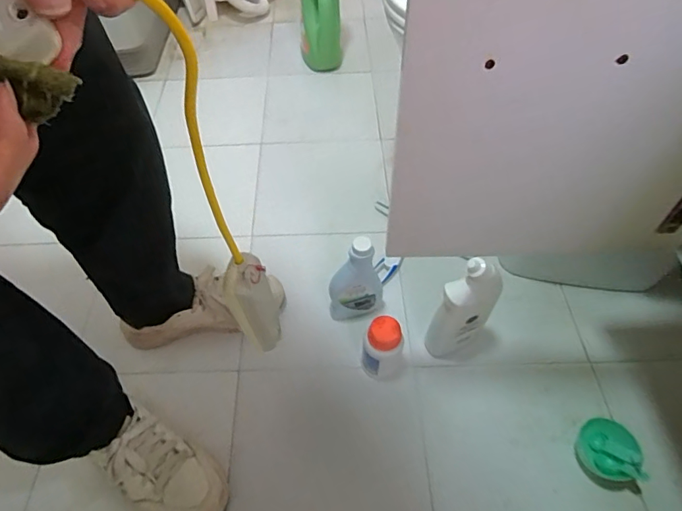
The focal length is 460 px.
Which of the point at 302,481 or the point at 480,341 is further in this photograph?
the point at 480,341

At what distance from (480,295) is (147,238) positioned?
490 mm

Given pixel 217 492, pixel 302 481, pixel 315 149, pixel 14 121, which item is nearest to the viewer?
pixel 14 121

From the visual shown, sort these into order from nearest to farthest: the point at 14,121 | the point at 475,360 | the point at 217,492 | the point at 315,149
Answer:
the point at 14,121
the point at 217,492
the point at 475,360
the point at 315,149

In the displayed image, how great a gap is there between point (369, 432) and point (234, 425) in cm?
22.6

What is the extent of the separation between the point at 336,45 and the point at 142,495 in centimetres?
120.1

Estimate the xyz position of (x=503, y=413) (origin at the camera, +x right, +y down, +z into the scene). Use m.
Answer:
(0.275, 0.268, 0.792)

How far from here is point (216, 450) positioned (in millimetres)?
725

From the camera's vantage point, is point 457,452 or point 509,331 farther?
point 509,331

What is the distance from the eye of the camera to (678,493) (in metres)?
0.727

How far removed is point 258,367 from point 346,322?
184mm

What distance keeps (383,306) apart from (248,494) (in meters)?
0.402

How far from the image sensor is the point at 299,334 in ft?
2.838

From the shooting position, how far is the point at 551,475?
72.8 cm

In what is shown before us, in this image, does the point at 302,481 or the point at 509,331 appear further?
the point at 509,331

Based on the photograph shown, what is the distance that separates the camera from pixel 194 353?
0.817 meters

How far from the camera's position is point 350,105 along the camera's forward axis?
1.296m

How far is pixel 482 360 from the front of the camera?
0.841m

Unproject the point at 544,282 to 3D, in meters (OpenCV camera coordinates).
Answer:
(0.402, 0.053, 0.930)

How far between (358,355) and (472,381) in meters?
0.207

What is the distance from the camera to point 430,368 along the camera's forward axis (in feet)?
2.747

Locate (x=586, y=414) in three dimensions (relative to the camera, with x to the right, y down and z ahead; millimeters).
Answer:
(399, 259, 767)

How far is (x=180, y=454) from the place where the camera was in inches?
25.97
